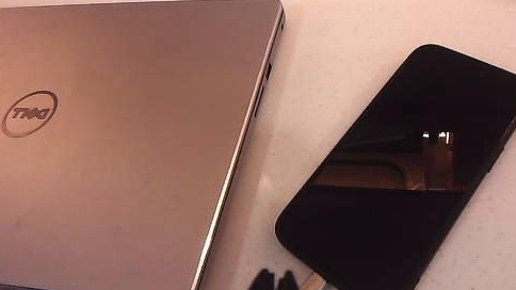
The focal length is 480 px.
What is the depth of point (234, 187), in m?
0.298
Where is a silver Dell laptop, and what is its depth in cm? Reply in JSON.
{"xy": [117, 107], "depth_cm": 32.8}
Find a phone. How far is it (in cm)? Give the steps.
Pixel: (368, 222)
Opposite edges: (349, 130), (463, 206)
Apparent span = √((463 − 349)² + (206 − 130)²) = 137 px
Actual span ≈ 8.0 cm
Depth = focal length × actual span / apparent span = 480 × 8.0 / 137 = 28.0 cm
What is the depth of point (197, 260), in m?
0.250
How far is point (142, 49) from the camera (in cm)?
36.1
